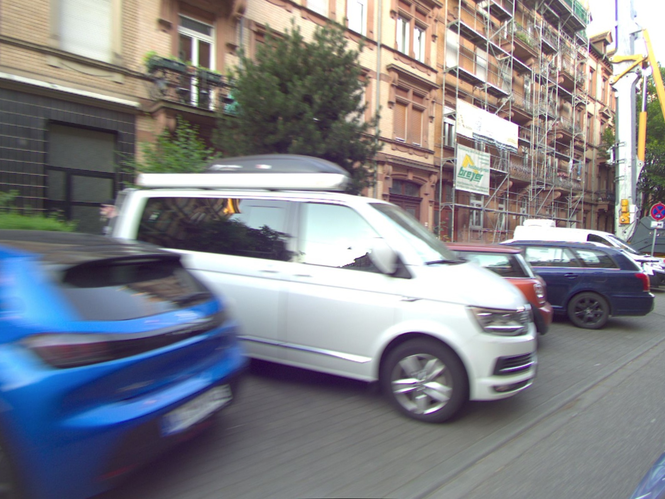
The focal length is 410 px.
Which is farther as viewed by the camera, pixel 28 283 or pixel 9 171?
pixel 9 171

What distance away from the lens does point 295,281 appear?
12.9ft

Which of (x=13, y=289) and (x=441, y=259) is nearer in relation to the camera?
(x=13, y=289)

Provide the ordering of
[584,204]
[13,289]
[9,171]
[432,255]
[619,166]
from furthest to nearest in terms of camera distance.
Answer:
1. [584,204]
2. [619,166]
3. [9,171]
4. [432,255]
5. [13,289]

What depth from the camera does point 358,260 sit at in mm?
3856

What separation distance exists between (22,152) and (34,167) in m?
0.36

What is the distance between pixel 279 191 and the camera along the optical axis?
418 centimetres

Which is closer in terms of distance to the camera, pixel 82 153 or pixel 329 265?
pixel 329 265

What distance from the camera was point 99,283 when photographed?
230 centimetres

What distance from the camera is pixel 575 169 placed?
30.2 meters

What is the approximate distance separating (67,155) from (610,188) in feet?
119

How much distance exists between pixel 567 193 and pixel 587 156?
5893 mm

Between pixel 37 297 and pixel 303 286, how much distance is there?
2.13m

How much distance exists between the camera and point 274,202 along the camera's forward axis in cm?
415

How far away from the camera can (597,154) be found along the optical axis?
32.3m

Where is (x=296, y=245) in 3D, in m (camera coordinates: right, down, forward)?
(-0.35, -0.03, 3.98)

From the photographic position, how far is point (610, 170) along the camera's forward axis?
3525 cm

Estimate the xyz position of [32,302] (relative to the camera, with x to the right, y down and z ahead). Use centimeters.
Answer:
(-151, 26, 214)

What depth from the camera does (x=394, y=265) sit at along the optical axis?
3441 mm

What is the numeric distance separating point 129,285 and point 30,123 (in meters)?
9.34

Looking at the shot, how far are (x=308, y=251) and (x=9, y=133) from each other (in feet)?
29.5

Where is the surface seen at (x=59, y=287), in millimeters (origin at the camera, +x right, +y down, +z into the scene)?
(-1407, 186, 2192)

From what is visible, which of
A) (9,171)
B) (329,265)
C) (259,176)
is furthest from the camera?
(9,171)
